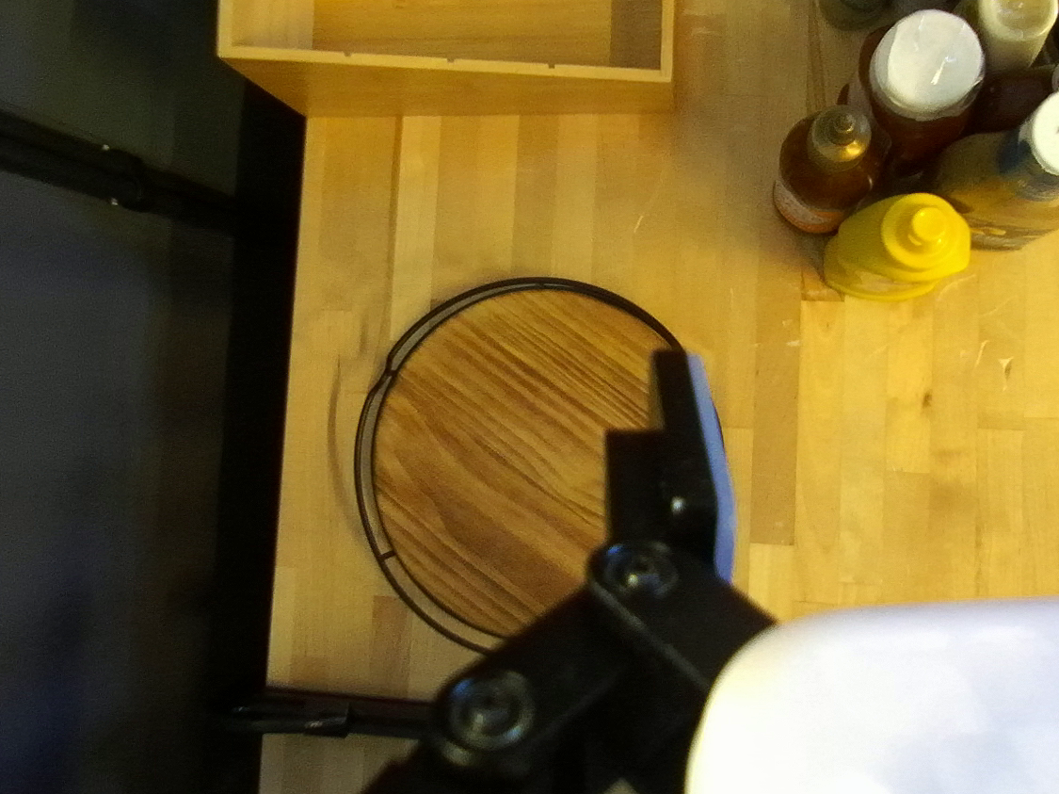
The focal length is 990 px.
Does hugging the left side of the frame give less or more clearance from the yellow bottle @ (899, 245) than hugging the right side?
more
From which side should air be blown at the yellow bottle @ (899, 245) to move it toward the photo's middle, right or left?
right
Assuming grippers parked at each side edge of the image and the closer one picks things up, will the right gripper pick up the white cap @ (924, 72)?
yes
